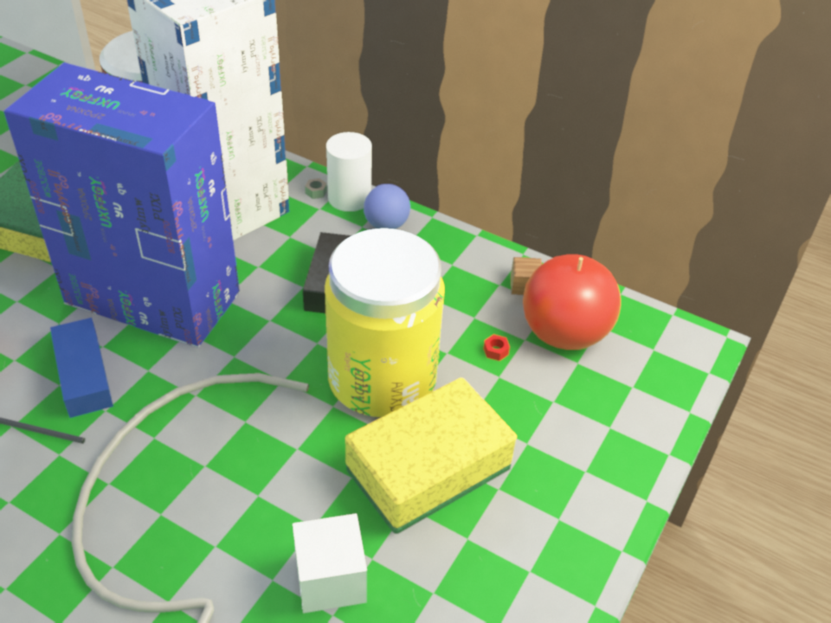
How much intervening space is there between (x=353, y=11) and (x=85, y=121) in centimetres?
64.4

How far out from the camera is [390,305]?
21.85 inches

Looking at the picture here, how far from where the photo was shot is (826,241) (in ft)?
6.282

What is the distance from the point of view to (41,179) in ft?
1.987

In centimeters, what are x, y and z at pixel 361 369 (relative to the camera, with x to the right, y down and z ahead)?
(-3.4, 3.6, 59.4)

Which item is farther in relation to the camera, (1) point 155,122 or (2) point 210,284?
(2) point 210,284

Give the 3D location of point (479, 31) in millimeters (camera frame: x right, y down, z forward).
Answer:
(72, -317, 1075)

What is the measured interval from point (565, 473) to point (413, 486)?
111 mm

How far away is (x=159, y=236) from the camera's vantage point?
1.971 feet

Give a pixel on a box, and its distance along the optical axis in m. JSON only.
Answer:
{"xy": [130, 199], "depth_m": 0.587}

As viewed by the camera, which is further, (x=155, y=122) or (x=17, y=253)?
(x=17, y=253)

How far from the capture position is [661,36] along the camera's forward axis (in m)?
0.966

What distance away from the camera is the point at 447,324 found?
2.279ft

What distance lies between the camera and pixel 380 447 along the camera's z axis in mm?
572

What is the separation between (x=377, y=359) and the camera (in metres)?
0.584

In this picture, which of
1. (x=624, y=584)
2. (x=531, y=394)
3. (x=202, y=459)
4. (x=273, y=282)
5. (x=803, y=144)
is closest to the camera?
(x=624, y=584)

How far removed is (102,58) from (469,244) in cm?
31.7

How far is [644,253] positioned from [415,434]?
649 mm
